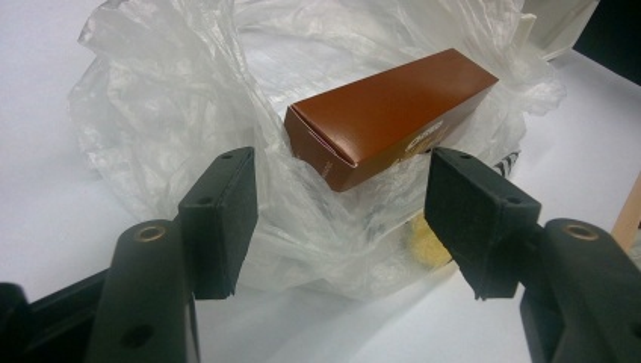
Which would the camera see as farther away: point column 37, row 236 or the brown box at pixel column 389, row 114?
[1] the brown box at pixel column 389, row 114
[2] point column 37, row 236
1

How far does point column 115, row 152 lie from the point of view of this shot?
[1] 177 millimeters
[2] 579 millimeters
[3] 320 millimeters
1

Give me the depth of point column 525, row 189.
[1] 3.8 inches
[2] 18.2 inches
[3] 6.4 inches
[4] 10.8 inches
4

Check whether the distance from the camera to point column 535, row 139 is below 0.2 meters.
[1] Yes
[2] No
2

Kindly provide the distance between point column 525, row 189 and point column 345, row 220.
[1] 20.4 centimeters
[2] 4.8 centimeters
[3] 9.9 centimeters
1

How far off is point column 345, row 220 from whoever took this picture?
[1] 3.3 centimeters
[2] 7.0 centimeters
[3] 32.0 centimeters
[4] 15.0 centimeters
4

